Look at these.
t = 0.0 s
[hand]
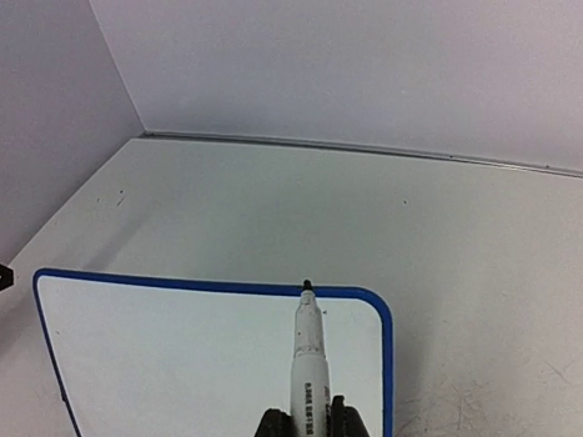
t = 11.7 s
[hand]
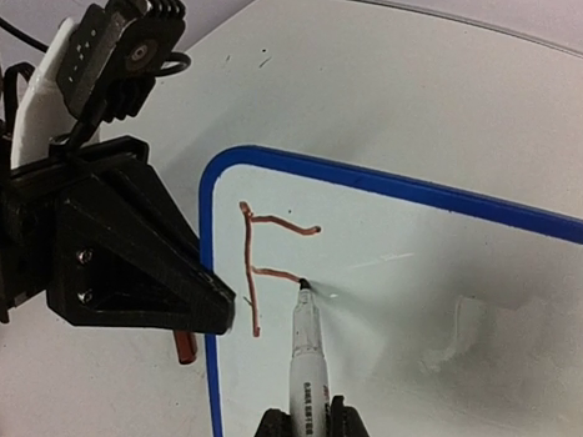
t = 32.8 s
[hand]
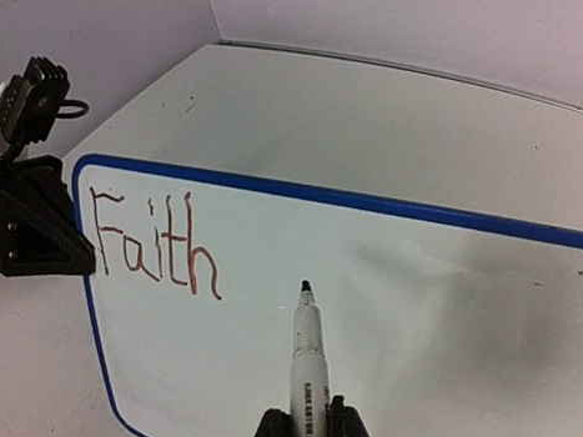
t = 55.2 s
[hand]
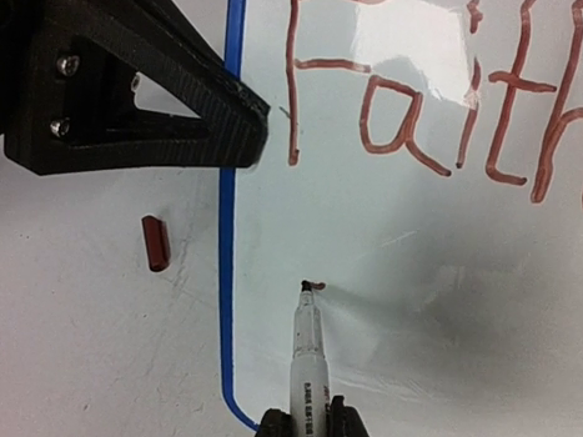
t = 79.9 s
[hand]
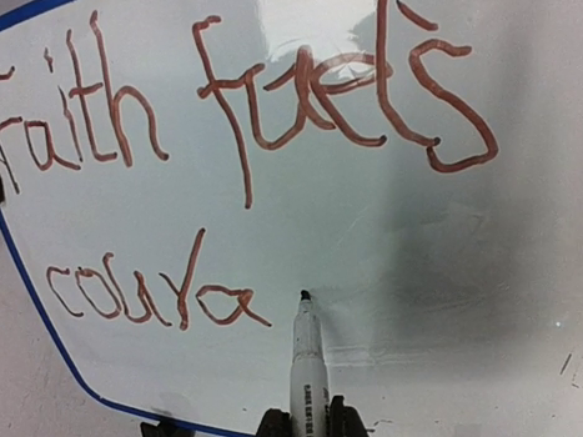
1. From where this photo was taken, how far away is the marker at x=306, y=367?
10.8 cm.
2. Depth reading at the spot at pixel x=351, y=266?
13.3 cm.
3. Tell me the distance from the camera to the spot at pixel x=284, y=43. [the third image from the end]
76.2 cm.
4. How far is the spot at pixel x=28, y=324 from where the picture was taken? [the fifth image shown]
30.1 cm.
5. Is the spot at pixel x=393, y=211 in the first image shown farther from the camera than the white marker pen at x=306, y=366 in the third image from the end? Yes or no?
Yes.
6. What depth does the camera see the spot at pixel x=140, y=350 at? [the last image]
18.6 cm.
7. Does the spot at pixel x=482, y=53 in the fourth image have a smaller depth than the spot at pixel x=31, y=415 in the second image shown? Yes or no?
Yes.
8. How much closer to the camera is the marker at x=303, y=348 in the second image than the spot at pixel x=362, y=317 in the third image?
6.0 cm.
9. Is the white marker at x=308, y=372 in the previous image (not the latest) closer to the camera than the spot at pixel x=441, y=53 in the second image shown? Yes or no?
Yes.
